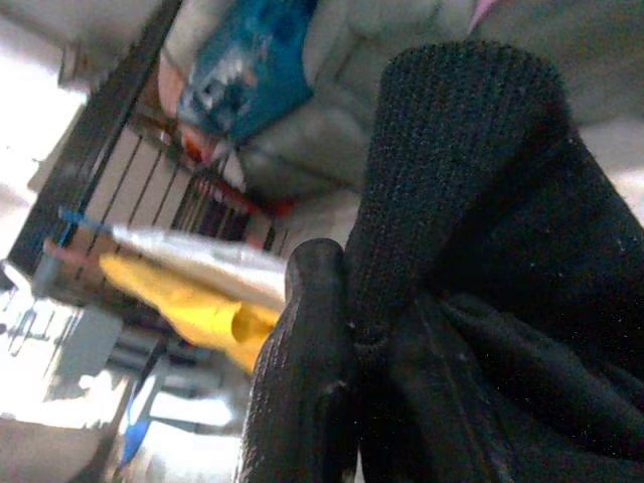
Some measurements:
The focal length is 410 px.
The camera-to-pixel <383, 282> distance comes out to 66 mm.
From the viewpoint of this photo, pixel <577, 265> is 89 mm away.
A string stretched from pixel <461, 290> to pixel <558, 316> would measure 28 mm.
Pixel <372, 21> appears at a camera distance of 748 mm.
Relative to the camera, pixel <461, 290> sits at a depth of 86 mm.
